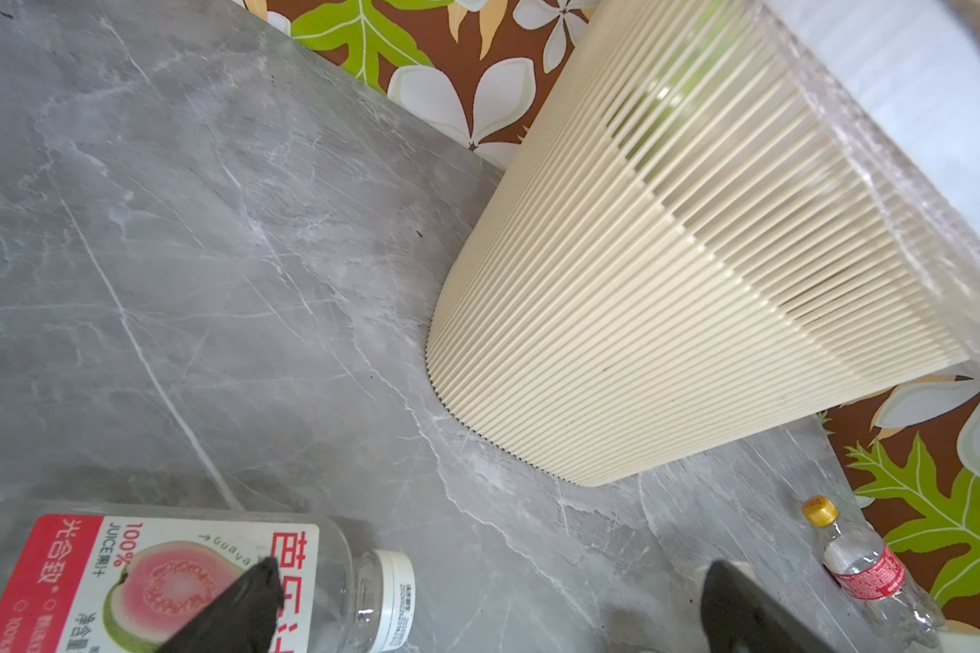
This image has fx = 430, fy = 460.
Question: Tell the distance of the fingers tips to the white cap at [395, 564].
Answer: 12.3 cm

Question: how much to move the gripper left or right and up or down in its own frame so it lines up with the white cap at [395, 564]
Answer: left 4.4 cm, down 8.9 cm

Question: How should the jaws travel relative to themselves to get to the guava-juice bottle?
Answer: left 13.7 cm, down 4.0 cm, forward 2.8 cm

